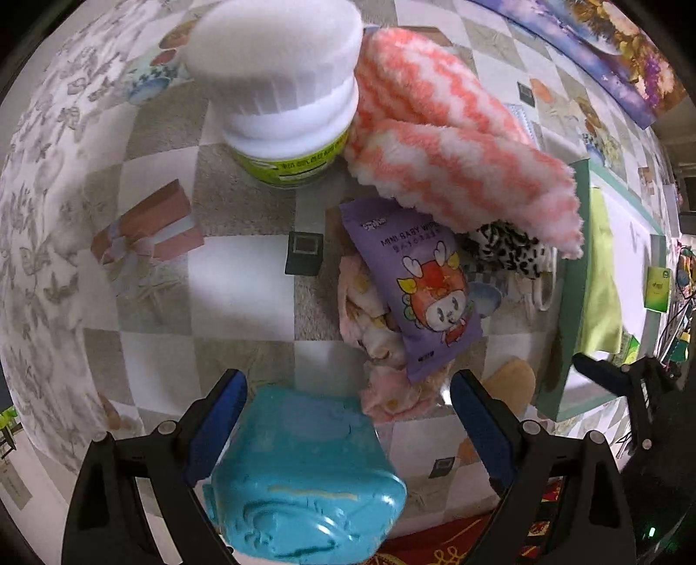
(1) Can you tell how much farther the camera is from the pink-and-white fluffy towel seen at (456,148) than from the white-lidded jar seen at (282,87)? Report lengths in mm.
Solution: 35 mm.
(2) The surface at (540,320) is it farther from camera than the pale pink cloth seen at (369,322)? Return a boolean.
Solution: true
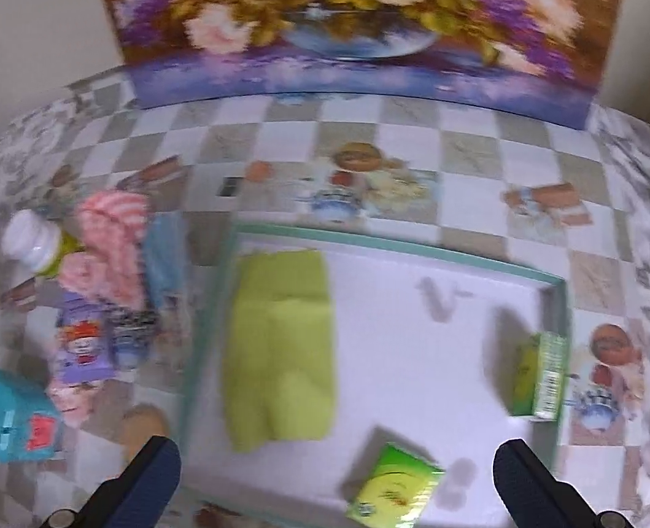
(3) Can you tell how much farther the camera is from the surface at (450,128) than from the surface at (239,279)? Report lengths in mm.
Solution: 58 mm.
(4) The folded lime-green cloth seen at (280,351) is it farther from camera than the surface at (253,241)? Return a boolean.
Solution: false
